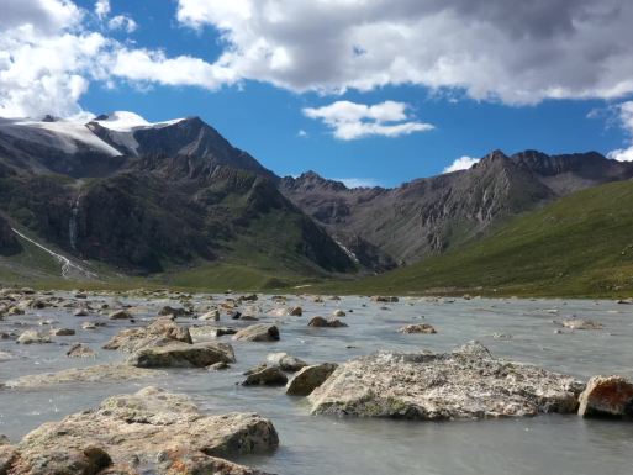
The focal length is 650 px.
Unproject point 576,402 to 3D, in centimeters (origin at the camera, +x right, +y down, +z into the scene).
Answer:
(744, 473, 1879)

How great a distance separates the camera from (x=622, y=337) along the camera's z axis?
1724 inches

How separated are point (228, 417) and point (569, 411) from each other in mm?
9986

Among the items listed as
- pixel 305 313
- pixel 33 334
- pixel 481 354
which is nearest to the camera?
pixel 481 354

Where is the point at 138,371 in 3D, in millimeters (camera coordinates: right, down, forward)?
(-6979, 5285, 25189)

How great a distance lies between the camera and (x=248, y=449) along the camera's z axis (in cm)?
1404

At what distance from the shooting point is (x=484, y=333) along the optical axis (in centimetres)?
4696

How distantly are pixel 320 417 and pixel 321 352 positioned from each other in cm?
1676

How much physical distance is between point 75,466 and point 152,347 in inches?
717

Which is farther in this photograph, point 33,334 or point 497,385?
point 33,334

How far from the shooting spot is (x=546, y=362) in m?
29.3

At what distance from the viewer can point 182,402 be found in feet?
56.3

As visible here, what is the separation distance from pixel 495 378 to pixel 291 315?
176ft

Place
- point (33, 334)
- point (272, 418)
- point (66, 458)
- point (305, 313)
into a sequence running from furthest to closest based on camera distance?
point (305, 313) → point (33, 334) → point (272, 418) → point (66, 458)

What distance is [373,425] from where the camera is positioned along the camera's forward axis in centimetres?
1698

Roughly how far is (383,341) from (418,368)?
20601 mm

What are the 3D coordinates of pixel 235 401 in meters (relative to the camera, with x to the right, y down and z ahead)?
(-2.53, 5.09, 19.98)

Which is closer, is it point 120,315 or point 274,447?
point 274,447

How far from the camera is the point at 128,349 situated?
3429 cm

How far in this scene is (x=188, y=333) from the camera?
109ft

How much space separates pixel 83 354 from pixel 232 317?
35.6 metres

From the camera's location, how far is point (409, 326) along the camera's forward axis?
4937 cm

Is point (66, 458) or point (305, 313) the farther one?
point (305, 313)
